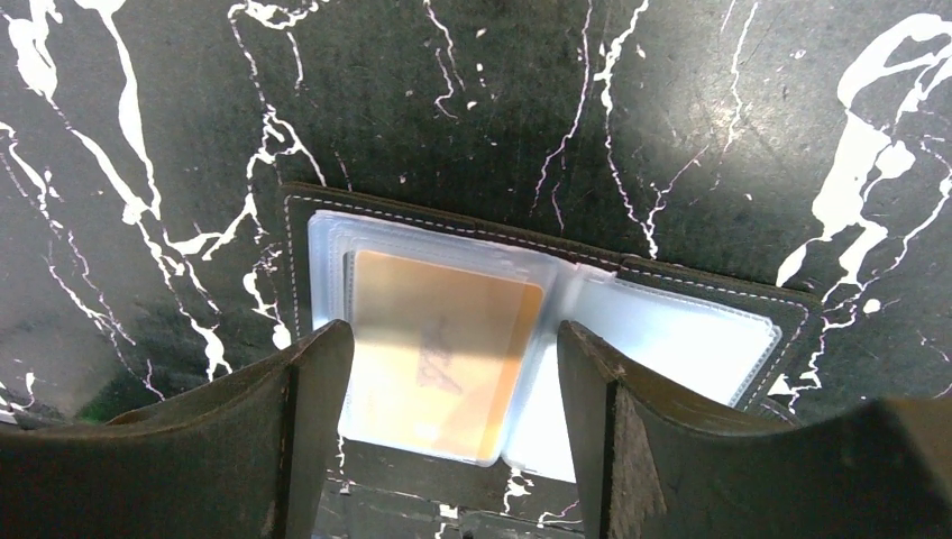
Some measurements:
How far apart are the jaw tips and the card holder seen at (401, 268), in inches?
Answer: Estimated at 1.0 inches.
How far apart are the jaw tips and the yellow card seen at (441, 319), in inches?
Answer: Estimated at 0.4 inches.
